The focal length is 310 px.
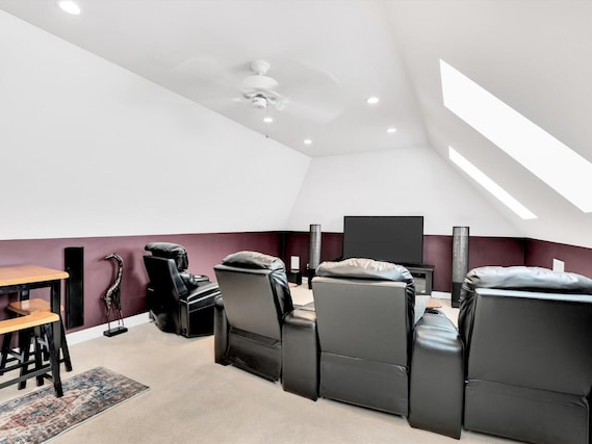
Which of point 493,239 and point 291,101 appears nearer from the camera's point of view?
point 291,101

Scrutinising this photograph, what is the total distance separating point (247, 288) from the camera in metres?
2.71

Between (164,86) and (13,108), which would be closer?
(13,108)

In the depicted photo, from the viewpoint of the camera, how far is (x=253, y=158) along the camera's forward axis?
5.28m

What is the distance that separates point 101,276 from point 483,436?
4438 millimetres

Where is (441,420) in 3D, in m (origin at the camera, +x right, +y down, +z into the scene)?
(1.01, 1.38, 2.16)

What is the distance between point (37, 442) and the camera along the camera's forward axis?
2.00m

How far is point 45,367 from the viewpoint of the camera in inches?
101

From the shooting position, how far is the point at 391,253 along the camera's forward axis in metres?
6.26

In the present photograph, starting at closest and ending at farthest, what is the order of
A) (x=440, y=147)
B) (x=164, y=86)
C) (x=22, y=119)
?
(x=22, y=119), (x=164, y=86), (x=440, y=147)

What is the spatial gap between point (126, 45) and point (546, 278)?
3.50 meters

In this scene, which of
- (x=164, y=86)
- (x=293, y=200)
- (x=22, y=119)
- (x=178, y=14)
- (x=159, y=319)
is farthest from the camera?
(x=293, y=200)

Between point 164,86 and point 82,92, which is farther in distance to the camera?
point 164,86

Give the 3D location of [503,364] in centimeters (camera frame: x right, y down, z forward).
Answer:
(132, 91, 199)

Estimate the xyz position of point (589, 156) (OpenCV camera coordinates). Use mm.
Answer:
(1708, -382, 1842)

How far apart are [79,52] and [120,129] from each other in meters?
0.81

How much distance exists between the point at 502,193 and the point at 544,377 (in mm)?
3413

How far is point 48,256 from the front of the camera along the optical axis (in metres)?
3.51

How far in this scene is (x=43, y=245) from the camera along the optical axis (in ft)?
11.4

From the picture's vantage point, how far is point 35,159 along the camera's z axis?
2.87m

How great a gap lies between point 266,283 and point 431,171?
4.63 metres

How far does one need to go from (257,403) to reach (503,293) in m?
1.99

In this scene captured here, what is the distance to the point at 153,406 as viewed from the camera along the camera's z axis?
2.43 meters
